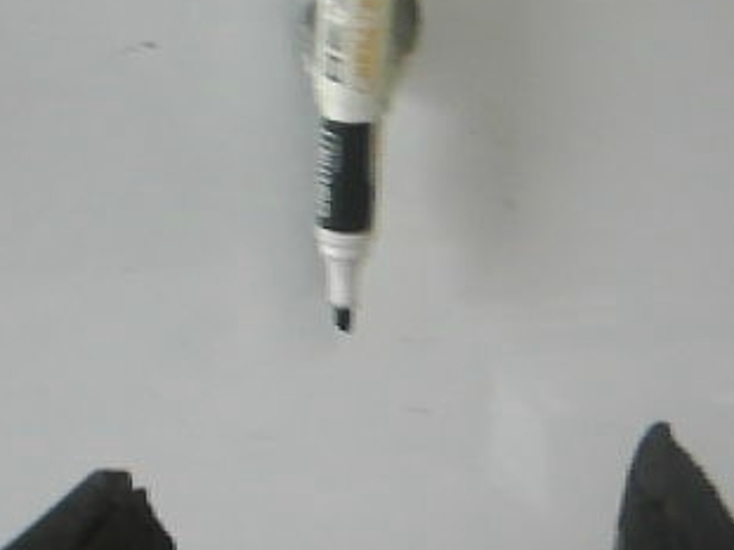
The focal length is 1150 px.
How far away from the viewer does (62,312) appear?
322 mm

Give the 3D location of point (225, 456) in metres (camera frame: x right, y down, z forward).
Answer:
(-0.042, 0.054, 0.344)

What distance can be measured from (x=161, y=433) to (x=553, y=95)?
0.15 metres

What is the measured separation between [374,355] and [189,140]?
0.08 meters

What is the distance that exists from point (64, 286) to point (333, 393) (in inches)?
3.18

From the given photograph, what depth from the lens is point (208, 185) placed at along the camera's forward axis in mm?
305

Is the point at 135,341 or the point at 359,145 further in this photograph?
the point at 135,341

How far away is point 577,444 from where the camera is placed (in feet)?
1.13

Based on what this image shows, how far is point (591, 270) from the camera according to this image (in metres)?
0.32

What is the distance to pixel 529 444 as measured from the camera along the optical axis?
1.128 feet

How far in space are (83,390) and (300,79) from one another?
0.11 m

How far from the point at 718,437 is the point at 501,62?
135mm

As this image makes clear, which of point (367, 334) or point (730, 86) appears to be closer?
point (730, 86)

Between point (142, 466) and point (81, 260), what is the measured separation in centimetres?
6.8

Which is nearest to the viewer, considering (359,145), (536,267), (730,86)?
(359,145)

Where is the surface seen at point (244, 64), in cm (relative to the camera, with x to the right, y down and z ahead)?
(-3.1, -5.3, 29.1)

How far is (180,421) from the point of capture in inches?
13.33

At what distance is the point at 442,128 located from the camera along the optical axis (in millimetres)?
299

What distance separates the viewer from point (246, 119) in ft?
0.98

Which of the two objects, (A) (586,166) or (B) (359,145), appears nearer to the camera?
(B) (359,145)

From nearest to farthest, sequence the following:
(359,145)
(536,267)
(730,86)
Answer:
(359,145)
(730,86)
(536,267)

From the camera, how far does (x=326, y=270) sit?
0.32m

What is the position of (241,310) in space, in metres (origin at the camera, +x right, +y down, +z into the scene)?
(-0.035, 0.010, 0.322)
